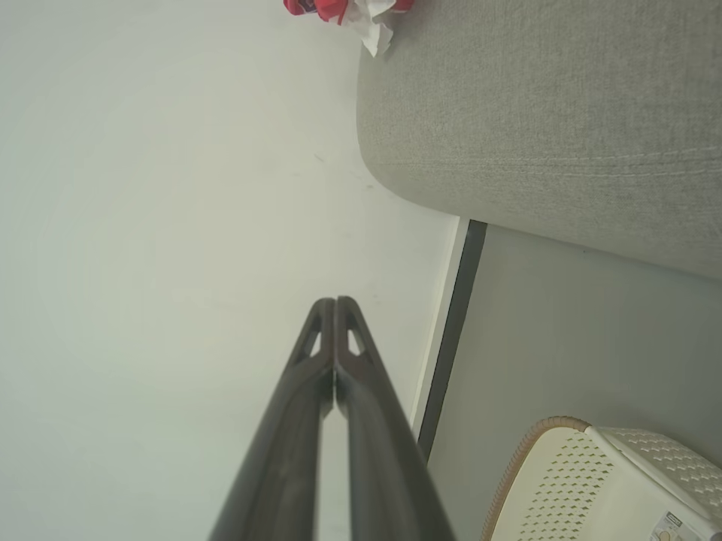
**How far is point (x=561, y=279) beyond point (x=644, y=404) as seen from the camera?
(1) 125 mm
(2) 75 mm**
1

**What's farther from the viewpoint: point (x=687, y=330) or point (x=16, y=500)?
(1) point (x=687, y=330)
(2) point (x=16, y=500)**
2

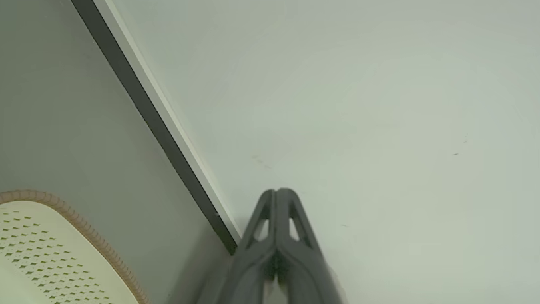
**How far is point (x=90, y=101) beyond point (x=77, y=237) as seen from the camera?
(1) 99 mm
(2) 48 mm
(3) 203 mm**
3

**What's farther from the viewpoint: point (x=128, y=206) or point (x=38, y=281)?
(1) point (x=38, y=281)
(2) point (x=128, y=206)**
2

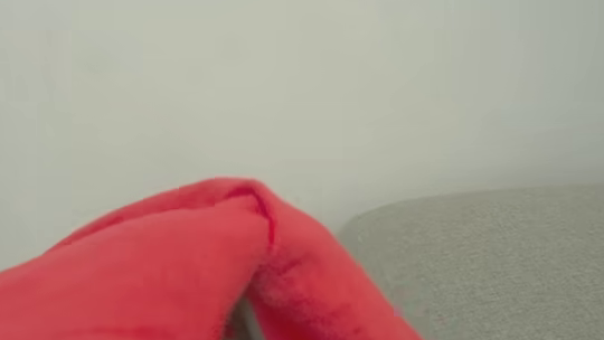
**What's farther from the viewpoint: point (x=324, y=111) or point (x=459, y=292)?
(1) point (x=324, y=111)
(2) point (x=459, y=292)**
1

